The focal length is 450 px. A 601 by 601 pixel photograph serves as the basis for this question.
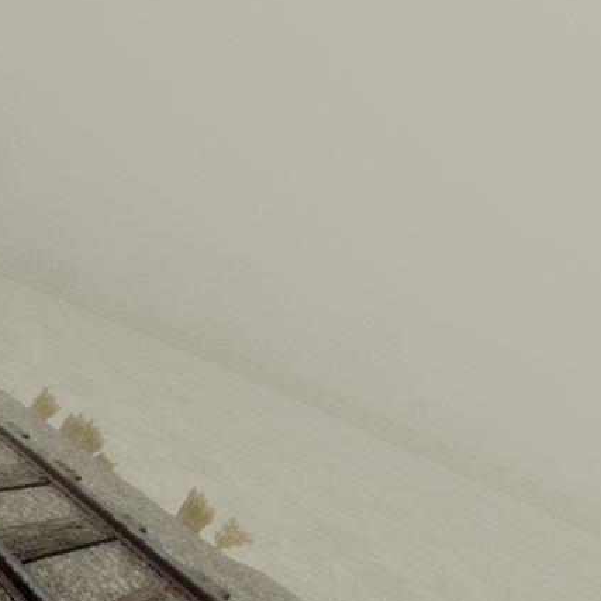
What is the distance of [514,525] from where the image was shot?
21.7 metres

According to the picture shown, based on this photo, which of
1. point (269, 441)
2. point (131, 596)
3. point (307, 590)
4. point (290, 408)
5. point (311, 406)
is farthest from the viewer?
point (311, 406)

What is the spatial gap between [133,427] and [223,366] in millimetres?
23512

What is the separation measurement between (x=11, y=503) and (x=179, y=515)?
2.68 meters

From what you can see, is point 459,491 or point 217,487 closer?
point 217,487

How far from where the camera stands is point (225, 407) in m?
22.6

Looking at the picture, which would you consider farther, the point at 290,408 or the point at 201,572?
the point at 290,408

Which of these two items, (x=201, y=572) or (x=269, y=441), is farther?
(x=269, y=441)

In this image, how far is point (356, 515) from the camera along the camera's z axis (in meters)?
14.0

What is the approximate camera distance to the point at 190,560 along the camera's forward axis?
524cm

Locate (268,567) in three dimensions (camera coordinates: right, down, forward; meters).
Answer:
(-0.65, 5.33, 8.46)

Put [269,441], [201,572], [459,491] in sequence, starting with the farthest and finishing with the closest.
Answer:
[459,491]
[269,441]
[201,572]

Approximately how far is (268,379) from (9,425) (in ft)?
103

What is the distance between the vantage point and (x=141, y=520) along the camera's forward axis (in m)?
5.70

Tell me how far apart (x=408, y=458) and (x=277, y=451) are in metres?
14.4

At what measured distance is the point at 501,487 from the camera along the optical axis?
94.4 feet

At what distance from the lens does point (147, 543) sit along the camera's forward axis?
479 cm

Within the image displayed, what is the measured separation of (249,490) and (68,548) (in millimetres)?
8488

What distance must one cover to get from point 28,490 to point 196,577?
99.5 inches
